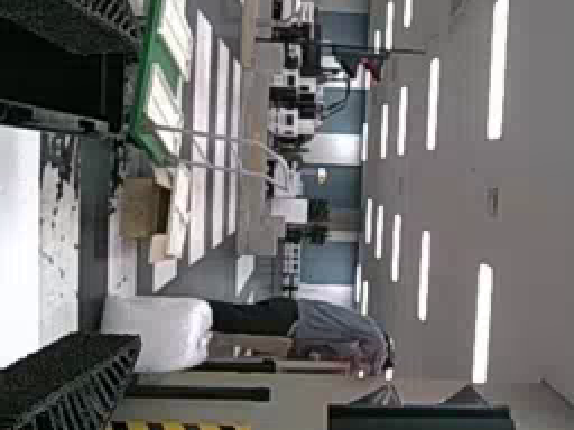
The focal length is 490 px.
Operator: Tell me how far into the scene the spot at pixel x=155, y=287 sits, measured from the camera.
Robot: 348.0cm from the camera.
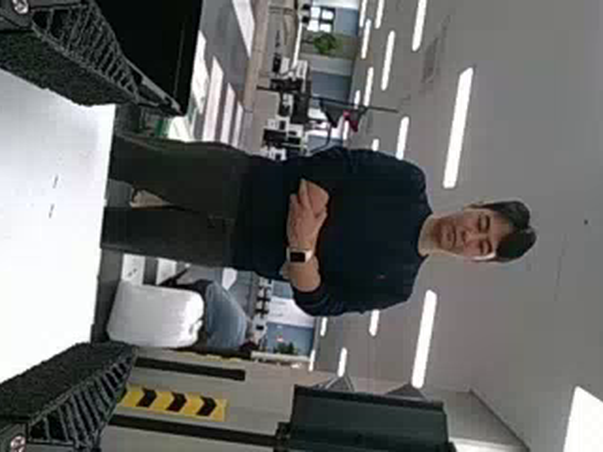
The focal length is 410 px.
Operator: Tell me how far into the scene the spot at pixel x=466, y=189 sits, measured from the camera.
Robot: 416.8cm from the camera.
